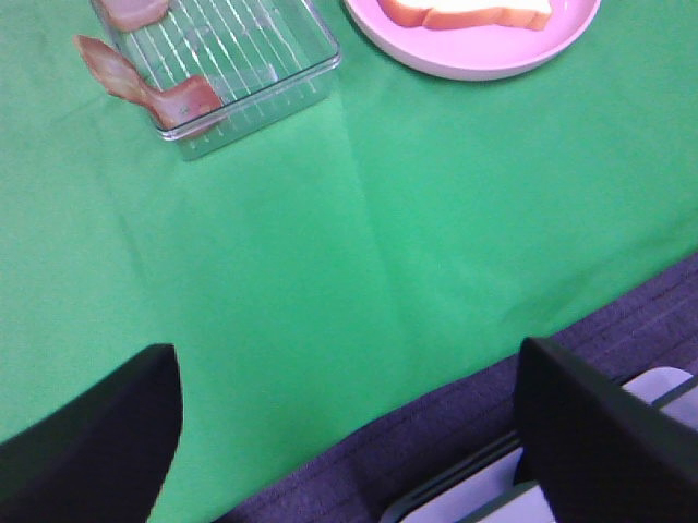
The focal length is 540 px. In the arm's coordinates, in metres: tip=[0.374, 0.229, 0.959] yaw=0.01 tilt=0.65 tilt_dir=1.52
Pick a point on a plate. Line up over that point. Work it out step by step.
Plate: at (488, 51)
Going straight down, the gripper lands at: (322, 391)
Offset right in the picture: about 0.123 m
Offset up in the picture: about 0.256 m
Picture right, in the arm's axes = (cos(yaw), sin(yaw)) = (cos(0.01), sin(0.01)) = (1.000, 0.010)
Picture up, in the arm's axes = (-sin(yaw), cos(yaw)) = (-0.010, 1.000)
Move = offset right * picture right + offset up * picture up = 0.123 * (1.000, 0.010) + 0.256 * (-0.010, 1.000) = (0.120, 0.257) m
Target = tip + move = (0.374, 0.229) + (0.120, 0.257) = (0.494, 0.486) m
Length of the move = sqrt(0.120^2 + 0.257^2) = 0.284 m
Already lined up (within 0.02 m)? 0.284 >= 0.02, so no
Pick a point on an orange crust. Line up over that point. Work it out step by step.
Orange crust: at (440, 21)
Going straight down, the gripper lands at: (322, 391)
Offset right in the picture: about 0.085 m
Offset up in the picture: about 0.276 m
Picture right, in the arm's axes = (cos(yaw), sin(yaw)) = (cos(0.01), sin(0.01)) = (1.000, 0.010)
Picture up, in the arm's axes = (-sin(yaw), cos(yaw)) = (-0.010, 1.000)
Move = offset right * picture right + offset up * picture up = 0.085 * (1.000, 0.010) + 0.276 * (-0.010, 1.000) = (0.082, 0.277) m
Target = tip + move = (0.374, 0.229) + (0.082, 0.277) = (0.456, 0.506) m
Length of the move = sqrt(0.082^2 + 0.277^2) = 0.289 m
Already lined up (within 0.02 m)? 0.289 >= 0.02, so no
